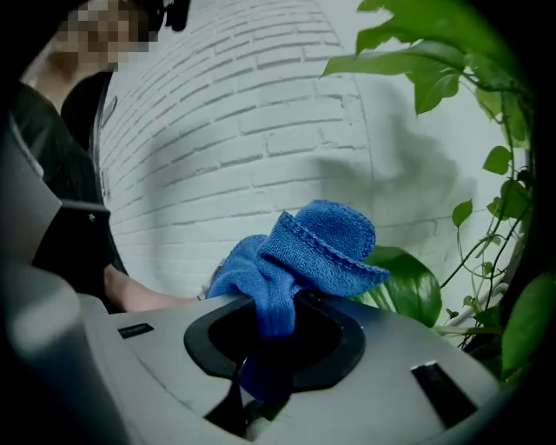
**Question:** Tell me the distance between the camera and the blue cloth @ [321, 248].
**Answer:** 82 mm

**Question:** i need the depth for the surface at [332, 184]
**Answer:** 298 mm

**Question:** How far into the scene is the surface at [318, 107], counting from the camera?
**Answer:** 246 mm

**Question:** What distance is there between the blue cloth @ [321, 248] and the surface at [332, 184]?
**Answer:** 264 mm

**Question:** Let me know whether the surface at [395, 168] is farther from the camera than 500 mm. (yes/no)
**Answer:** no

